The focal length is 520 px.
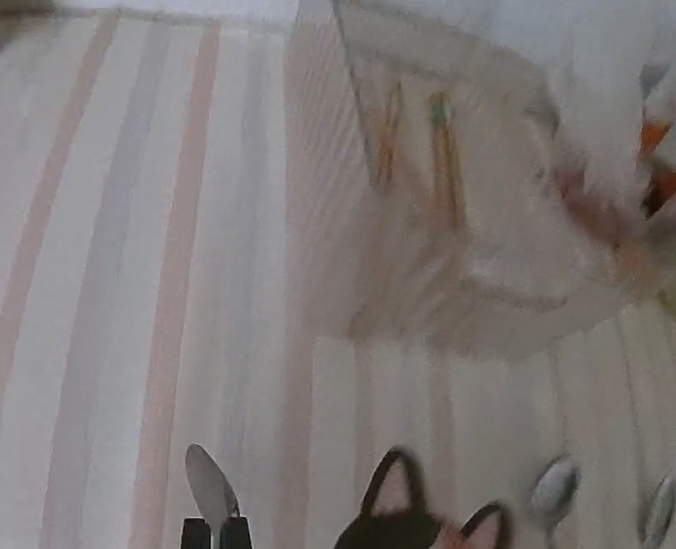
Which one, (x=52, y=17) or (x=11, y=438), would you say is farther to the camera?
(x=52, y=17)

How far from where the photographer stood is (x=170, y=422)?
23.0 cm

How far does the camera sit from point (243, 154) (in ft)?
1.10

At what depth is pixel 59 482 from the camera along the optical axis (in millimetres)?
196

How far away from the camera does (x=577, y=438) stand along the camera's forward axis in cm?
32.0

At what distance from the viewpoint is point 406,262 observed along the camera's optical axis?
0.22 meters

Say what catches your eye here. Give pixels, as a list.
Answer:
- thin spoon (211, 491)

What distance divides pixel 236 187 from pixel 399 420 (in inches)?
6.65

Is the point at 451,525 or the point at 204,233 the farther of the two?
the point at 204,233

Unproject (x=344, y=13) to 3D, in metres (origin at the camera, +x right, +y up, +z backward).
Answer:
(0.018, 0.225, -0.409)

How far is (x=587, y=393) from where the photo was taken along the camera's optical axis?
13.50 inches

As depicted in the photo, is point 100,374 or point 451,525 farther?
point 451,525

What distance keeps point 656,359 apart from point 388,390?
0.29m

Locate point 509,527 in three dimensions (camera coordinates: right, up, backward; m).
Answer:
(0.108, -0.138, -0.268)

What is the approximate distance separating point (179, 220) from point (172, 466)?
142 mm

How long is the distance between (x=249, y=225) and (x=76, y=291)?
0.11 meters

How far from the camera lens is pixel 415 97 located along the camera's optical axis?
17.24 inches

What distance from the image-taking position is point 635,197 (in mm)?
404
